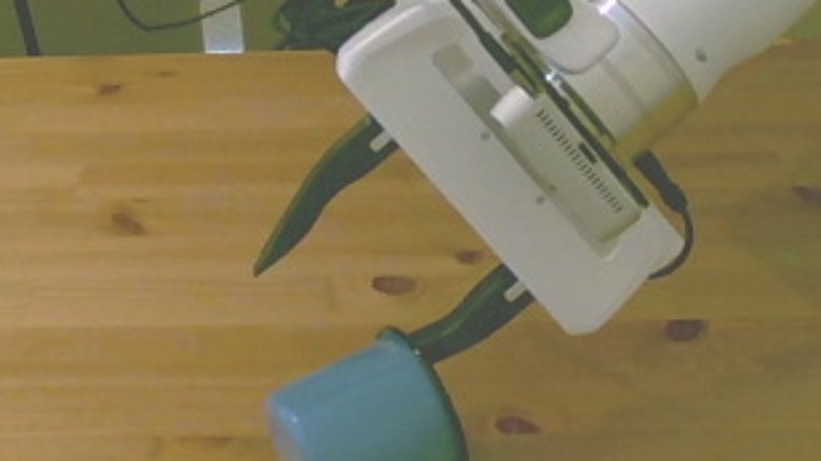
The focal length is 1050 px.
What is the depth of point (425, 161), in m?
0.52
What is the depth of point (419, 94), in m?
0.52
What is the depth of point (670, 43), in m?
0.49
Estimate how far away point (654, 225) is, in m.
0.54
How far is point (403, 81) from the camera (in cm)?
51.3
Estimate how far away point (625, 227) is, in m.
0.54
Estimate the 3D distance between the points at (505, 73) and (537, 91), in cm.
2.1
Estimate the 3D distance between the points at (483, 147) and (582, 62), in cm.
6.5
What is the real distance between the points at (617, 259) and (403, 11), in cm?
17.1
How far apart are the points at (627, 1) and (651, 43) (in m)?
0.02
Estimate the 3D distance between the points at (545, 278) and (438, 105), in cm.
10.8
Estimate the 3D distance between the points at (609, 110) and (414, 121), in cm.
9.3
